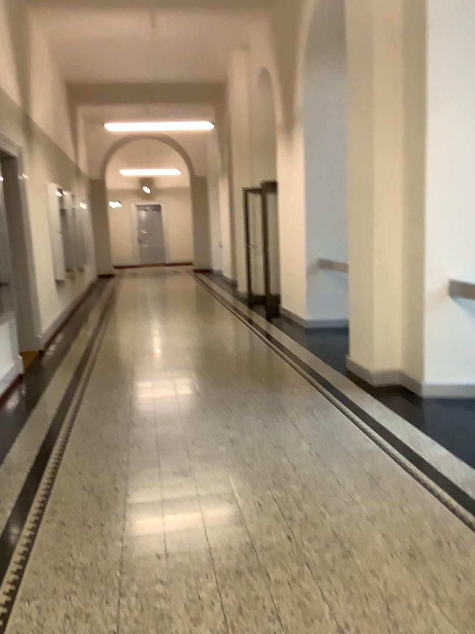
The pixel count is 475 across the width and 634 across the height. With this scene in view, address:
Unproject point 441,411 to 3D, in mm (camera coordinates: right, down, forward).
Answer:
(1555, 719, 4672)

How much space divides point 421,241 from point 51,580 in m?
3.58

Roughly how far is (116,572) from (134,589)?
0.16 metres

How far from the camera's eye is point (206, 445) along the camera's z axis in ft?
13.6

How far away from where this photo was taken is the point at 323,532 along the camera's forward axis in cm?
292

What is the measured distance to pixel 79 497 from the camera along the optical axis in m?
3.42

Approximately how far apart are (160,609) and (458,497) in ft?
5.52

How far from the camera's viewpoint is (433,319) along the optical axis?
4875 millimetres

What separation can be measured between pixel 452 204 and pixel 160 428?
281 centimetres

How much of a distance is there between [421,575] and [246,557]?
0.75 metres

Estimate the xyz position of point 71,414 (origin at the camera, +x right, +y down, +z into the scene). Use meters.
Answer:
(-1.35, 0.79, 4.96)

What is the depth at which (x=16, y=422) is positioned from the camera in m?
4.80

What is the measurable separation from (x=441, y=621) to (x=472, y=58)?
3936 mm

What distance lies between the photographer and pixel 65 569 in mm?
2690

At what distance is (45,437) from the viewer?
4.45m

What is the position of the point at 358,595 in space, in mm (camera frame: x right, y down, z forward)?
(477, 1098, 2416)

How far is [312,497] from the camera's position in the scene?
330 cm

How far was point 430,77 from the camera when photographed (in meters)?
4.71
